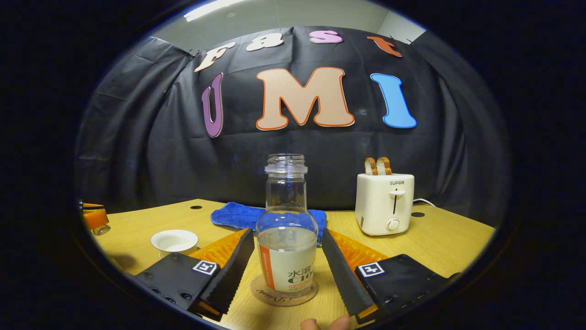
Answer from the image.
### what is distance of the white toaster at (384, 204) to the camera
The camera sees the white toaster at (384, 204) at a depth of 31.7 centimeters.

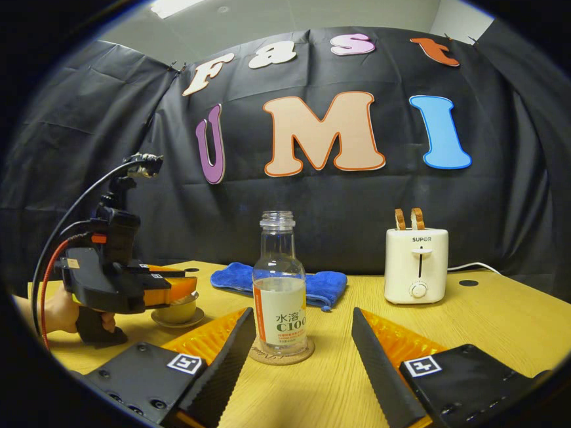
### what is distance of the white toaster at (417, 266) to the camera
The camera sees the white toaster at (417, 266) at a depth of 32.1 centimeters.

